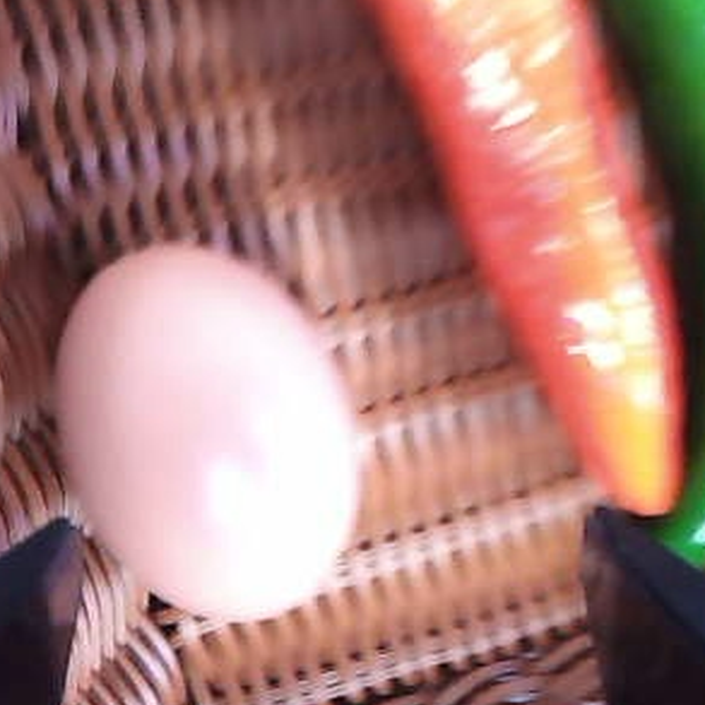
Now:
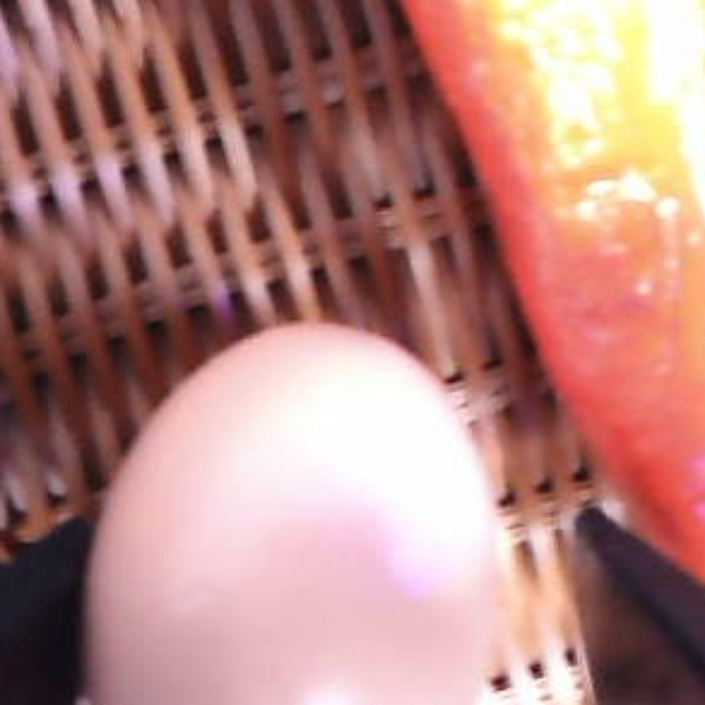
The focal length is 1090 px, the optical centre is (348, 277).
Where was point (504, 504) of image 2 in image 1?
[448, 382]
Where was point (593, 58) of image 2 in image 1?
[497, 43]
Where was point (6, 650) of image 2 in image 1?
on the gripper
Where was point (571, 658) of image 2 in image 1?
[494, 501]
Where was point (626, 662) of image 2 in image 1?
on the gripper
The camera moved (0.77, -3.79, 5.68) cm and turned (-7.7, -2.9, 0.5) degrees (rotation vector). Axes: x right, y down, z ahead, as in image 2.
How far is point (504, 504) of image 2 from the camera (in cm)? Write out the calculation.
Match in image 1: (448, 382)
Lens distortion: small
Without the rotation = (448, 382) rotated by (7.7, 2.9, -0.5) degrees = (504, 234)
Disparity in y = 234 - 504 = -270 px
Pixels from centre = 234 - 277 = -43 px
Depth = (focal length * move down - pixels from centre * move ahead) / disparity = (1090 * (-3.79) - (-43) * 5.68) / (-270) = (-4131.1 - (-244.24)) / (-270) = -3886.86 / (-270) = 14.4 cm
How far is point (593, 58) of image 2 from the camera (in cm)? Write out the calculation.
Match in image 1: (497, 43)
Lens distortion: small
Without the rotation = (497, 43) rotated by (7.7, 2.9, -0.5) degrees = (558, -120)
Disparity in y = -120 - 58 = -178 px
Pixels from centre = -120 - 277 = -397 px
Depth = (focal length * move down - pixels from centre * move ahead) / disparity = (1090 * (-3.79) - (-397) * 5.68) / (-178) = (-4131.1 - (-2254.96)) / (-178) = -1876.14 / (-178) = 10.5 cm
